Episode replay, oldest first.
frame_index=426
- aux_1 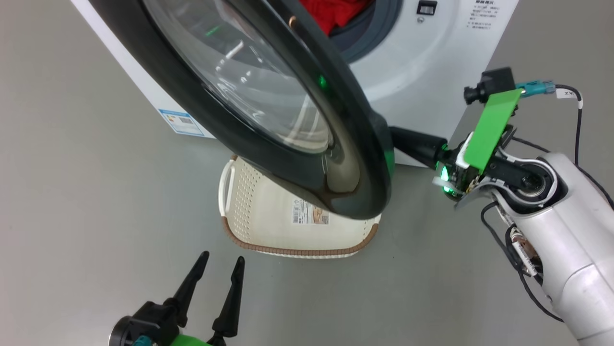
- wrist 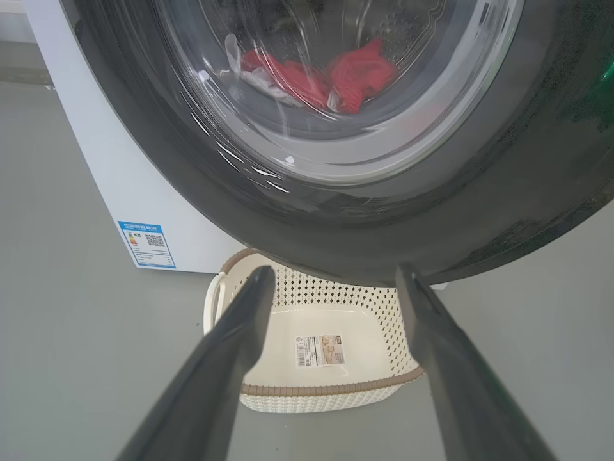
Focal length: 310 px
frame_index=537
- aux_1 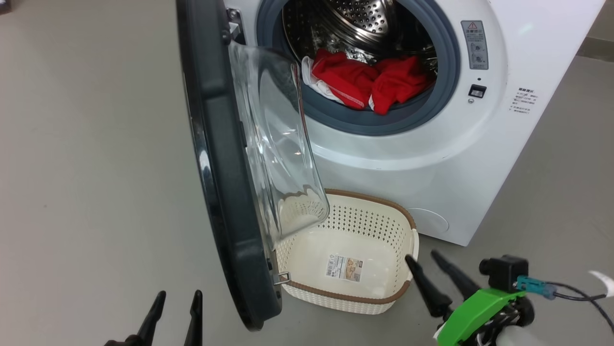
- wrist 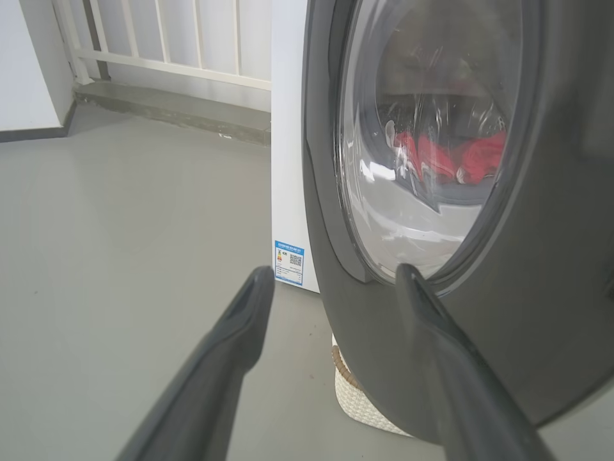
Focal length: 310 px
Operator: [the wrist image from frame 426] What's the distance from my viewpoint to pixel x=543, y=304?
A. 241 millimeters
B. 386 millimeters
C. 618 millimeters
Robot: C.
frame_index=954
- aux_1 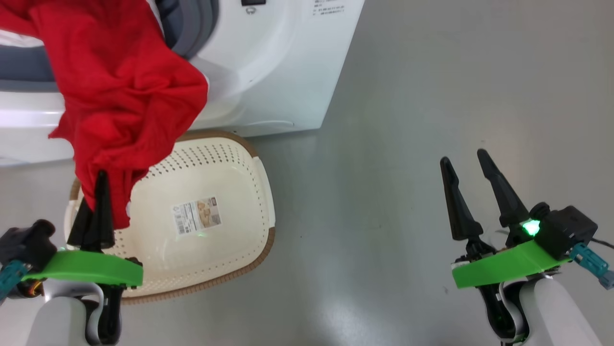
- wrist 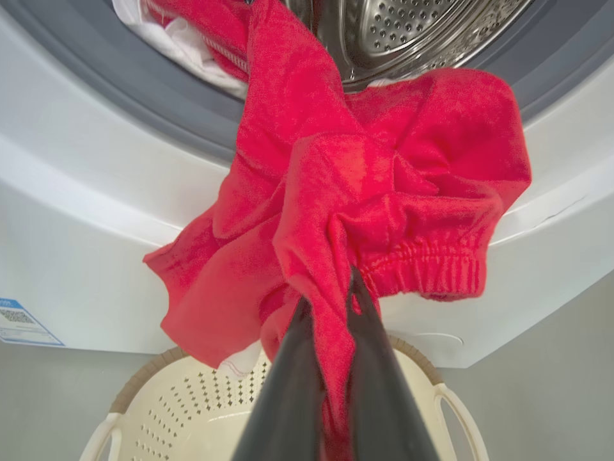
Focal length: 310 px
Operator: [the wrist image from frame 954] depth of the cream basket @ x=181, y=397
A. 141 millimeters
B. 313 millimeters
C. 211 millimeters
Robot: B.
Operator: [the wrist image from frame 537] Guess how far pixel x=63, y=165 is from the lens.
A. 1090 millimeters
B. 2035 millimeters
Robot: A.
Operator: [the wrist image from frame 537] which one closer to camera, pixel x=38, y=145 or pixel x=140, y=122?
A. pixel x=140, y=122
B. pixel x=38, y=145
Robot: B.
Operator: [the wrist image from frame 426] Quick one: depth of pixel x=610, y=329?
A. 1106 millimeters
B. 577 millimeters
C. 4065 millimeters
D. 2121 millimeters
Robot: B.
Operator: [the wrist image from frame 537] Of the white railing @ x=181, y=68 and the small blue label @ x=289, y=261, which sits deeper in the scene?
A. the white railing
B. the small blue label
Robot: A.
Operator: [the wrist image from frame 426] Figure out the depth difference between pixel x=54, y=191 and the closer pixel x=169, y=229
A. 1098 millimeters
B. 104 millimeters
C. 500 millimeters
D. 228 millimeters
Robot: D.
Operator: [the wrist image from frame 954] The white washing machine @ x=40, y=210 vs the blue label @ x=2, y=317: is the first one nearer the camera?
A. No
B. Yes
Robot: B.
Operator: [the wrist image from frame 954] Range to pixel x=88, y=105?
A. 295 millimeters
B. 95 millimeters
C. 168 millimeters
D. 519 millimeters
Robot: C.
